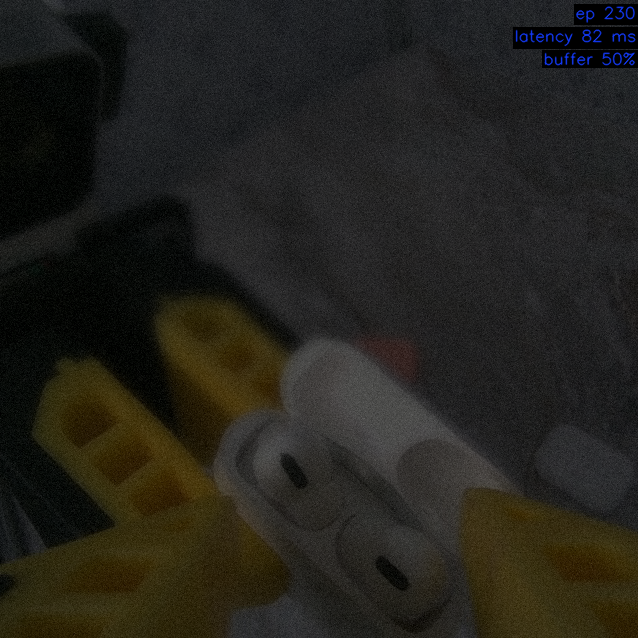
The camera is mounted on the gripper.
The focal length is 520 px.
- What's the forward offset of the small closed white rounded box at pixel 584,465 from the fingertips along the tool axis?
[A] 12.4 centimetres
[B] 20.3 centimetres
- B
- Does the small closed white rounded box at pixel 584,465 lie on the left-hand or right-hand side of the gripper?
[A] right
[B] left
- A
